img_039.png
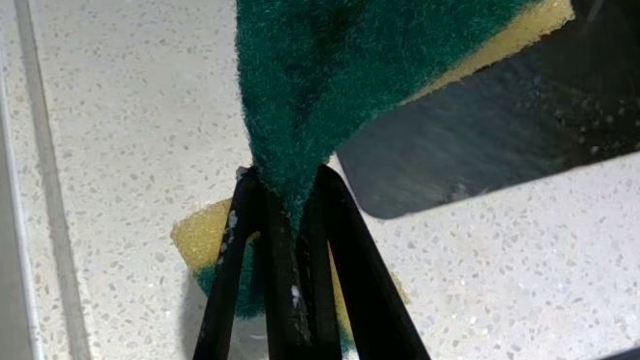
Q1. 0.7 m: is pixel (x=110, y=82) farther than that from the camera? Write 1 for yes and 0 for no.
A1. 0

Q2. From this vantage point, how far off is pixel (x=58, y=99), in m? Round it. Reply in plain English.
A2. That's 0.38 m.

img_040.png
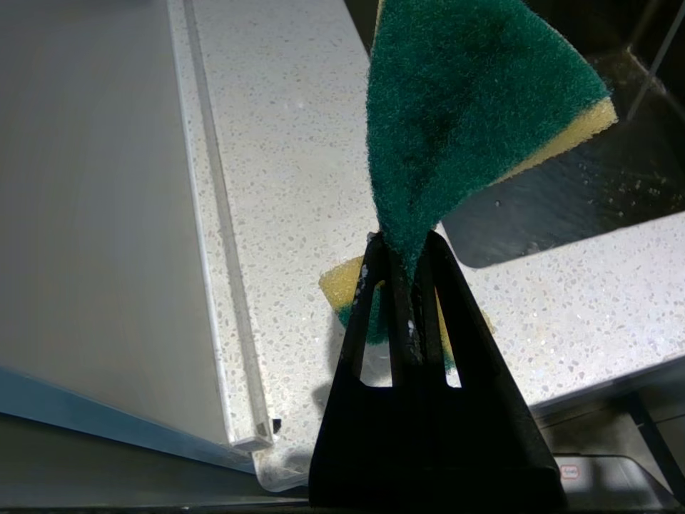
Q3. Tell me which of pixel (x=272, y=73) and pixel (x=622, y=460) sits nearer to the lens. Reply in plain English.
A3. It looks like pixel (x=272, y=73) is nearer.

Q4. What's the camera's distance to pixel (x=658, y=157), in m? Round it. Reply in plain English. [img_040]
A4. 0.66 m, roughly.

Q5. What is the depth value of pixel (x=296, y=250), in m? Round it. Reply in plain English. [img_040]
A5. The depth is 0.37 m.

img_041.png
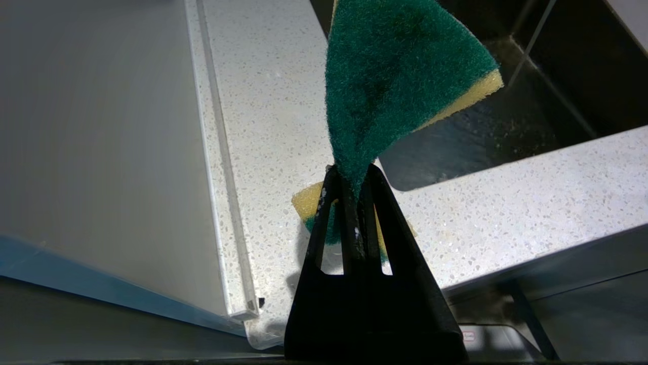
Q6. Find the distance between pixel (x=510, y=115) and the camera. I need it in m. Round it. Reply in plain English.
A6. 0.68 m from the camera.

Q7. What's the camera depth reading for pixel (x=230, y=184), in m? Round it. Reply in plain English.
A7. That's 0.34 m.

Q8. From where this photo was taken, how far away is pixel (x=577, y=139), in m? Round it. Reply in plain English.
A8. 0.64 m from the camera.

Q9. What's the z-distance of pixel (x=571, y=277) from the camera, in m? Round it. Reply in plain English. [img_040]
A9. Its depth is about 0.34 m.

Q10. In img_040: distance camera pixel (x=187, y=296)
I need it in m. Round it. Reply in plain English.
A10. 0.26 m, roughly.

